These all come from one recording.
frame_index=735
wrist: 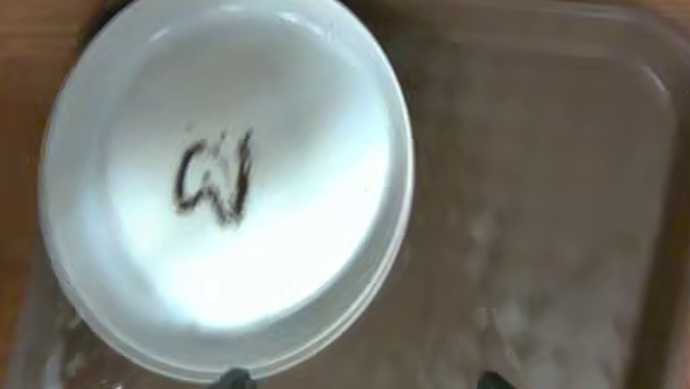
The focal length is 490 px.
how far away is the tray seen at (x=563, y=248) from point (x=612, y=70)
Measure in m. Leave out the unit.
0.080
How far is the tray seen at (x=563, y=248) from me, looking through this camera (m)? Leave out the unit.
0.207
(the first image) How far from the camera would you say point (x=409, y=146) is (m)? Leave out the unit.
0.221
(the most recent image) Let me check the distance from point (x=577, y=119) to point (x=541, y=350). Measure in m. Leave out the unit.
0.101
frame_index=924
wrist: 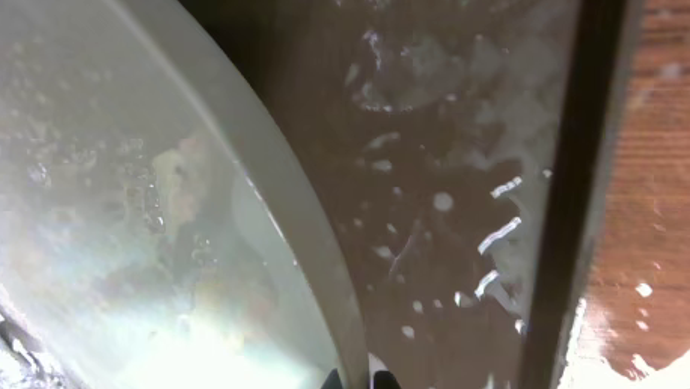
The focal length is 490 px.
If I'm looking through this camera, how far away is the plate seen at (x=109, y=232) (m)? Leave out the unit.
0.112
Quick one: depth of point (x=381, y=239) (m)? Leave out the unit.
0.185
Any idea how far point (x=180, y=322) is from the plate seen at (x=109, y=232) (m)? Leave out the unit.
0.026
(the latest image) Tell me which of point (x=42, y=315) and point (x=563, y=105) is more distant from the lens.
point (x=563, y=105)
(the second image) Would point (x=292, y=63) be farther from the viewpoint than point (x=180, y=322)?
Yes
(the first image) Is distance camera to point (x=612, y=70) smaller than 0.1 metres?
No
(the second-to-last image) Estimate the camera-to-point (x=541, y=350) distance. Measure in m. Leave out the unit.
0.204
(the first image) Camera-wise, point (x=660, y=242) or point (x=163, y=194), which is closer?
point (x=660, y=242)
